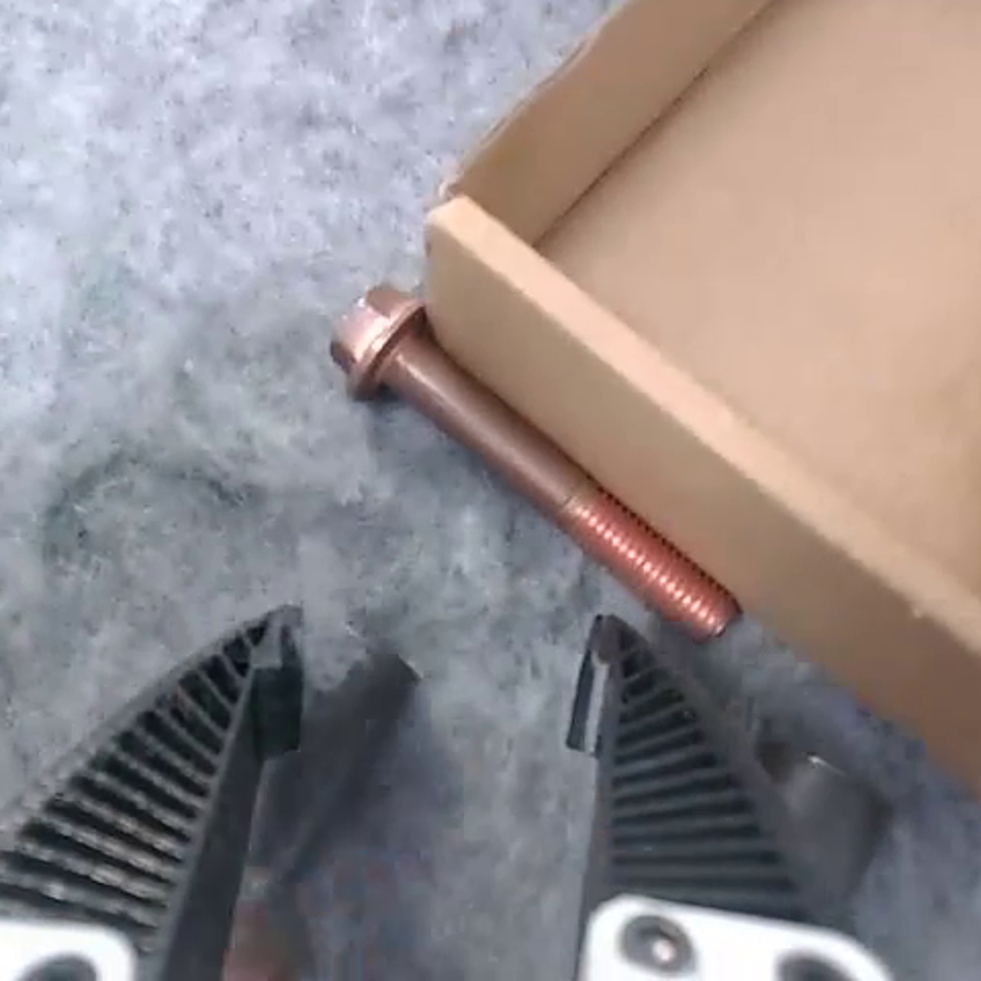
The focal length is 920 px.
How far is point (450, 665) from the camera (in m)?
0.143
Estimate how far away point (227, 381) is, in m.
0.161
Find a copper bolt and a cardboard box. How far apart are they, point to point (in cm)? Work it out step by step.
Copper bolt: at (528, 462), depth ≈ 14.6 cm
Cardboard box: at (671, 442), depth ≈ 11.8 cm
Gap across the image ≈ 1.4 cm
Depth gap = 14.6 - 11.8 = 2.8 cm
Distance = sqrt(gap across the image^2 + depth gap^2) = sqrt(1.4^2 + 2.8^2) = 3.1 cm
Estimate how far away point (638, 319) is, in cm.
16.4
